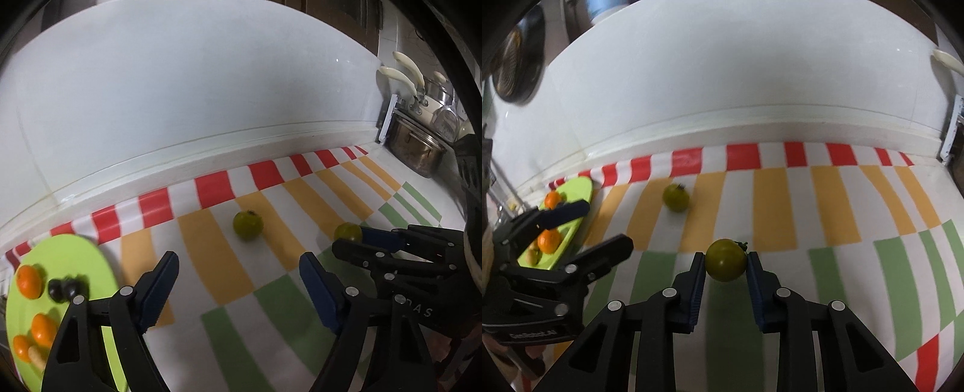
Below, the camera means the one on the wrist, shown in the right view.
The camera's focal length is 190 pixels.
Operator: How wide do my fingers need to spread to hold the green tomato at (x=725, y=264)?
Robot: 25mm
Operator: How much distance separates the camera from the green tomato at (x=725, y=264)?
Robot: 103mm
